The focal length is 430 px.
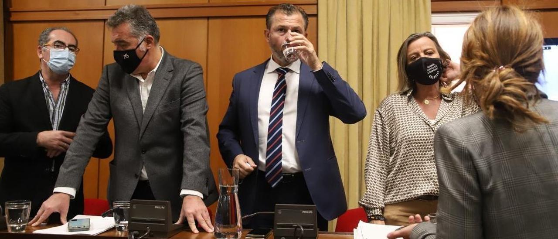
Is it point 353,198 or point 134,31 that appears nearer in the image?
point 134,31

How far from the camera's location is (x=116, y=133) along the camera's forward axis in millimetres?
2088

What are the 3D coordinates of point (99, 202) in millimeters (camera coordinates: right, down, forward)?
(-1149, 530, 2750)

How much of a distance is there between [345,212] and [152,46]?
128 centimetres

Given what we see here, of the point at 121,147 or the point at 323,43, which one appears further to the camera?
the point at 323,43

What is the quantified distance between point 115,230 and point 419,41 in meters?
1.55

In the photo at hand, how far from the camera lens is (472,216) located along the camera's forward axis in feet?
3.06

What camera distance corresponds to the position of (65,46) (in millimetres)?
2646

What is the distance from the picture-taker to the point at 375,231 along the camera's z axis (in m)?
1.48

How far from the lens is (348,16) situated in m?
3.33

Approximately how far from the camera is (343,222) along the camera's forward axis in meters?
2.26

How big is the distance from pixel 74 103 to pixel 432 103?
6.51ft

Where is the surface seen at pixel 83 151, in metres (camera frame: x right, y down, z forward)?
(-0.92, 0.15, 2.03)

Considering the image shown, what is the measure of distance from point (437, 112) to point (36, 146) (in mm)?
2032

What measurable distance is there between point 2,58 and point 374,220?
3365 millimetres

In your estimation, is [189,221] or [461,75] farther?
[189,221]

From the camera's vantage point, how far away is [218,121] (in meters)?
3.47

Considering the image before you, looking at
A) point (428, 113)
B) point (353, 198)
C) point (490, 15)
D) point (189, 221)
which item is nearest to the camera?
point (490, 15)

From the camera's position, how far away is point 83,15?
11.8 ft

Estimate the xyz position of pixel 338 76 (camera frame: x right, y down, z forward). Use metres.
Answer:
(0.28, -0.20, 2.02)

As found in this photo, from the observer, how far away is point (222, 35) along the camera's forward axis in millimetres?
3490

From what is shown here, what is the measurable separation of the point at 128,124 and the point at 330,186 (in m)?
1.00

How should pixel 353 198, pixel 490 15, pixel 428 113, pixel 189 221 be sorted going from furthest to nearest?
pixel 353 198 > pixel 428 113 > pixel 189 221 > pixel 490 15
